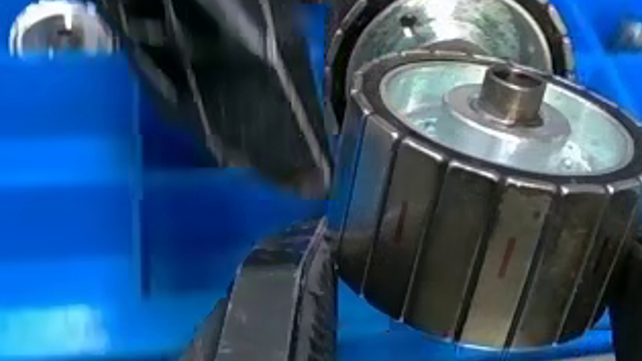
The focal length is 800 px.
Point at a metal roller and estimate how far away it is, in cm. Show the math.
Position in the image: (494, 200)
Edge pixels: (347, 159), (628, 239)
Span in the image = √((628 - 347)² + (239 - 159)²) = 292 px
Real span ≈ 3.1 cm
Distance = focal length · real span / span in the image = 800 · 3.1 / 292 = 8.5 cm
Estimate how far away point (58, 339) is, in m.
0.16
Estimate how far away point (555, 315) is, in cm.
8.6
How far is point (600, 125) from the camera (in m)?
0.09
